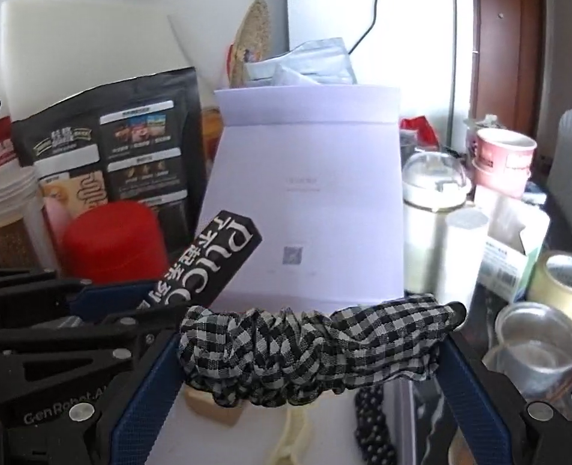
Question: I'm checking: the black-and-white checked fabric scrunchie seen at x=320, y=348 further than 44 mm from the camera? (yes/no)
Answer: yes

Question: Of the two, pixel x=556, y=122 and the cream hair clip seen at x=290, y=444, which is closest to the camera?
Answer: the cream hair clip seen at x=290, y=444

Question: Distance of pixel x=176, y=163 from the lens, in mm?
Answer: 399 mm

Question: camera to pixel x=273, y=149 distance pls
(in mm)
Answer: 438 mm

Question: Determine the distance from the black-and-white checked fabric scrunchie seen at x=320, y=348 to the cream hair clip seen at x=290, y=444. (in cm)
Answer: 20.4 cm

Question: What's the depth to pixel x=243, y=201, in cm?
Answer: 41.2 cm

